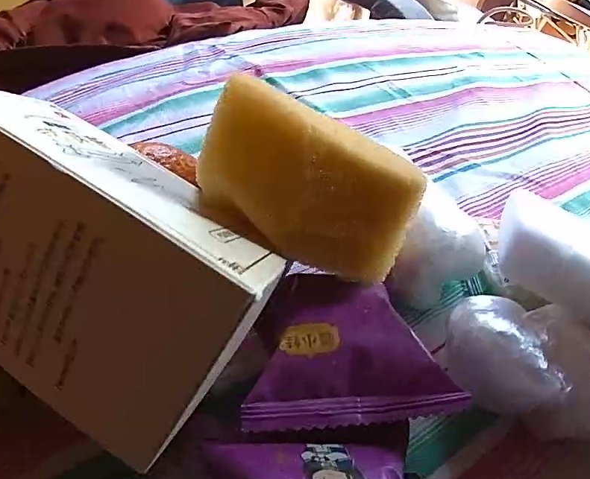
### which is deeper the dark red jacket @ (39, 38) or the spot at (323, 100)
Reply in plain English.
Out of the dark red jacket @ (39, 38) and the spot at (323, 100), the one further from the camera is the dark red jacket @ (39, 38).

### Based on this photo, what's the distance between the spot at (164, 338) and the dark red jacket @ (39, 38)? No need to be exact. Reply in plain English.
The spot at (164, 338) and the dark red jacket @ (39, 38) sit about 41 cm from each other.

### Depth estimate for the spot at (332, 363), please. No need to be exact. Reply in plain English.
Along the camera's viewing axis, the spot at (332, 363) is 10 cm out.

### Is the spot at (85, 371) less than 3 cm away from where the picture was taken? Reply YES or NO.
NO.

